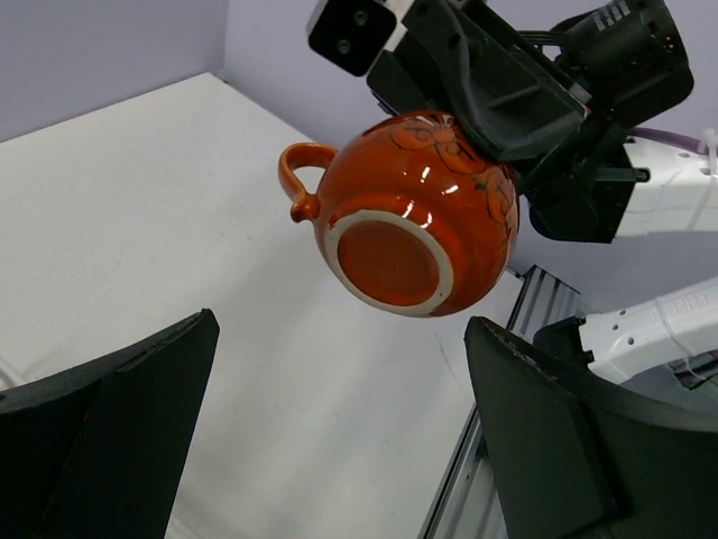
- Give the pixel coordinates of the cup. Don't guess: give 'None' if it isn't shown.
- (x=411, y=213)
